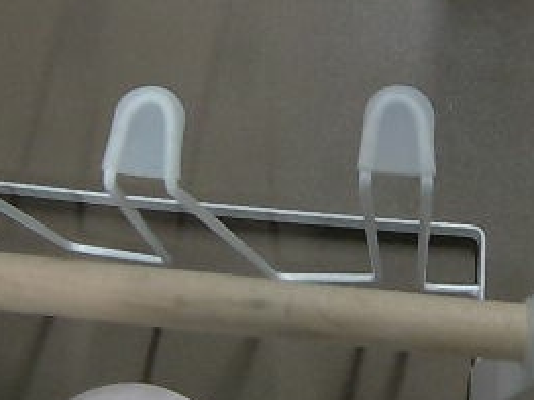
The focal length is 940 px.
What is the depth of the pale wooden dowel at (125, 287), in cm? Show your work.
Physical span ~ 1.3 cm
Endpoints: (122, 323), (128, 266)
Apparent span = sqrt((128 - 122)**2 + (323 - 266)**2) = 57 px
Distance from the camera = focal length * physical span / apparent span = 940 * 1.3 / 57 = 21.4 cm
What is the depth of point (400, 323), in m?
0.22
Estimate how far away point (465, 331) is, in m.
0.22
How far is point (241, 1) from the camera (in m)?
0.45
